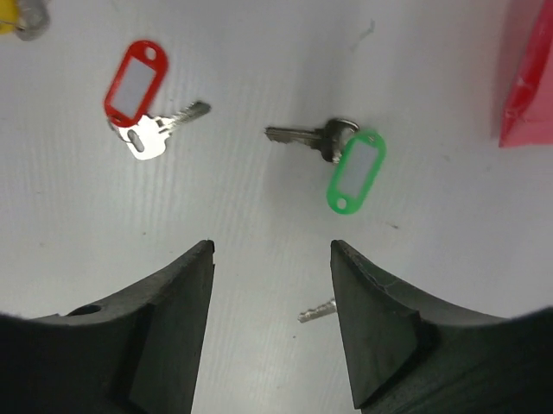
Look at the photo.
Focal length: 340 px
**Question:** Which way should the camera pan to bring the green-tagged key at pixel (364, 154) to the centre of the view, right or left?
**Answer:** Right

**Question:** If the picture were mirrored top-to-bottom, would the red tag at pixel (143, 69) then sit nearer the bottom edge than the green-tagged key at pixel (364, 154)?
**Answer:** Yes

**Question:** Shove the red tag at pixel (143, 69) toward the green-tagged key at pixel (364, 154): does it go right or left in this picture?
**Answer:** Right

